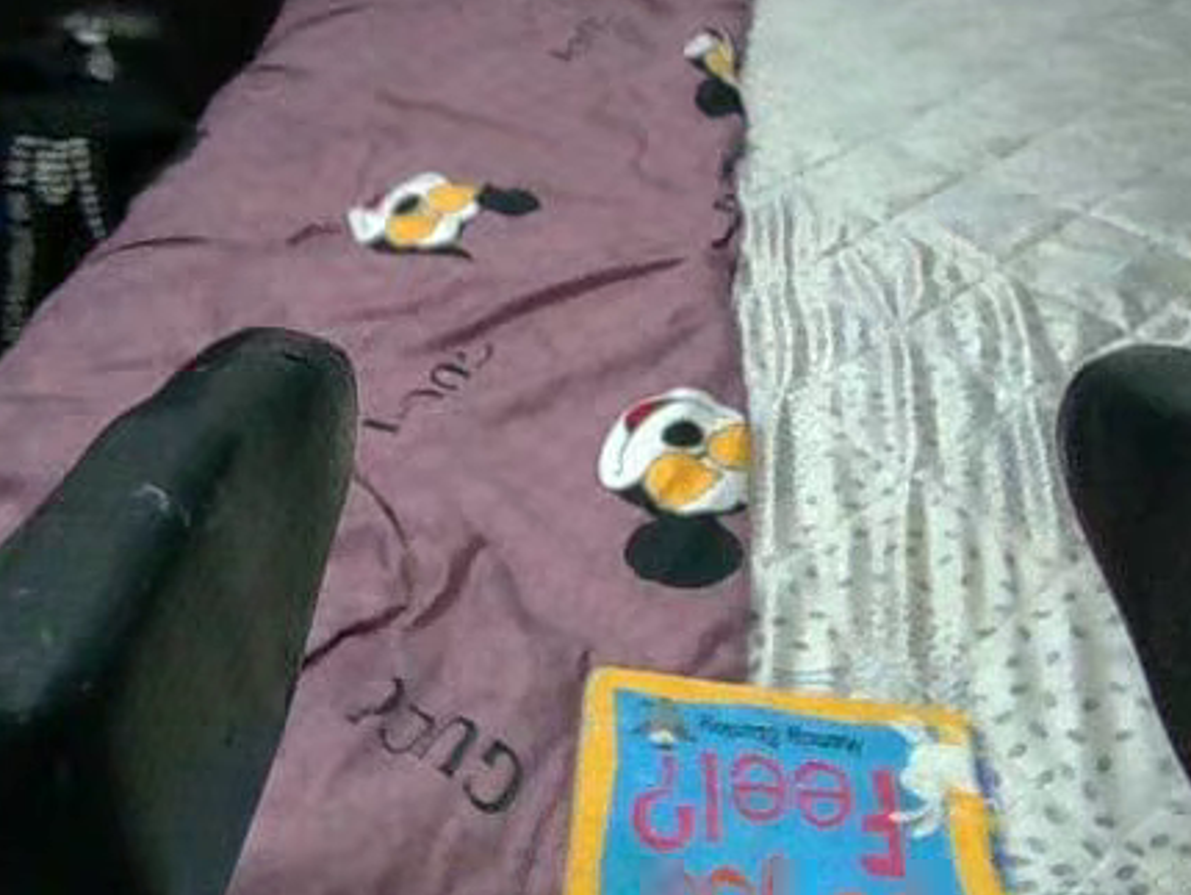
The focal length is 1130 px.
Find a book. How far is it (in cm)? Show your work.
Pixel: (771, 840)
Edges: (571, 829), (990, 829)
Span in the image = 990 − 571 = 419 px
True span ≈ 16.0 cm
Distance = focal length × true span ÷ span in the image = 1130 × 16.0 ÷ 419 = 43.2 cm
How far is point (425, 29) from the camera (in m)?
1.05
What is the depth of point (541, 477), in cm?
57.9
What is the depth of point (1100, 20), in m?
1.03
